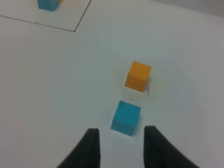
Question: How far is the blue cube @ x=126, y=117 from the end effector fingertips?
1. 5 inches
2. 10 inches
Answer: 2

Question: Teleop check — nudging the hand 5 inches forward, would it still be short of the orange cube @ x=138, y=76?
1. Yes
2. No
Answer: 1

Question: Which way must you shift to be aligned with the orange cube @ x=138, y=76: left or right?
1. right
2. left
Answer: 1

